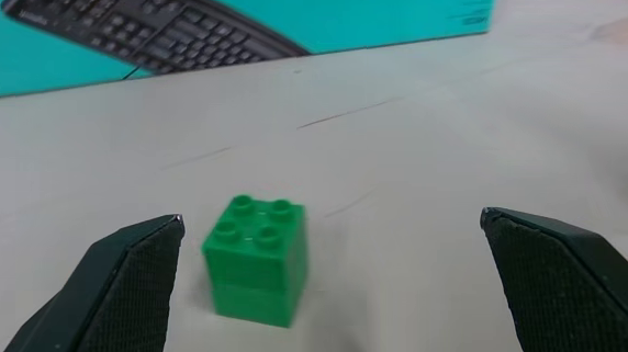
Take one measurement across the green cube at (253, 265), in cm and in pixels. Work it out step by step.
Actual span ≈ 4.7 cm
Opposite edges: (247, 320), (261, 201)
Span in pixels = √((261 − 247)² + (320 − 201)²) = 120 px
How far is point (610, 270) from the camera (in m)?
0.07
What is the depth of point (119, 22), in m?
0.38
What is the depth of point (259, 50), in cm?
42.0
